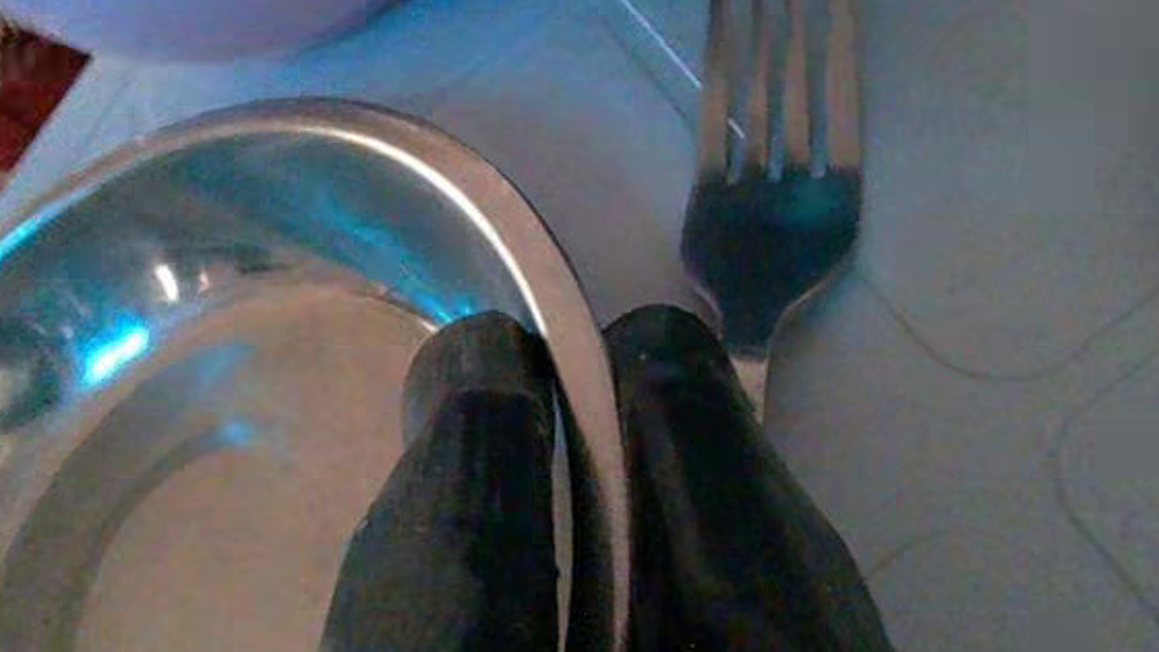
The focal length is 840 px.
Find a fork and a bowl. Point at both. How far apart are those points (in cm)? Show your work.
Fork: at (777, 199), depth ≈ 11.7 cm
Bowl: at (114, 456), depth ≈ 15.2 cm
Offset in the image plane ≈ 11.6 cm
Depth offset = 15.2 − 11.7 = 3.5 cm
Total distance = √(offset in the image plane² + depth offset²) = √(11.6² + 3.5²) = 12.1 cm
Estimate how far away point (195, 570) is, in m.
0.13
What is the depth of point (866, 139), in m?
0.12
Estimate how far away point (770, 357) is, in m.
0.11
